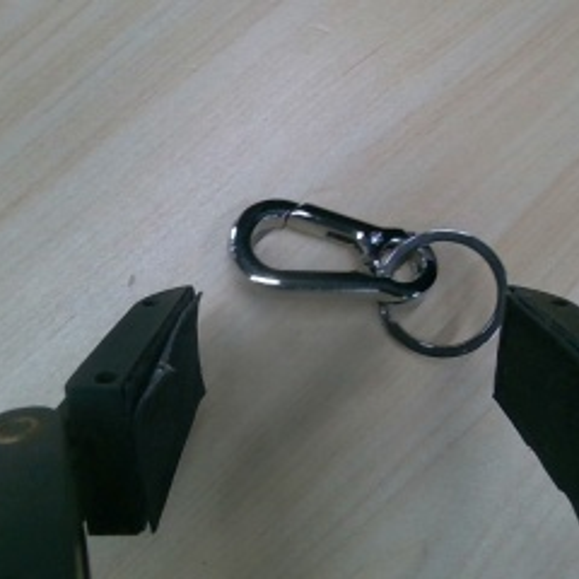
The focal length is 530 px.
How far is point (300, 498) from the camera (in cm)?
12.2
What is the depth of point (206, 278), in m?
0.124
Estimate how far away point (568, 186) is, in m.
0.140
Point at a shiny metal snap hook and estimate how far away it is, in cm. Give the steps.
Pixel: (276, 213)
Edges: (230, 237), (435, 265)
Size in pixels = √((435 - 230)² + (265 - 237)²) = 207 px
Actual size ≈ 4.8 cm
Depth = focal length × actual size / size in pixels = 530 × 4.8 / 207 = 12.3 cm
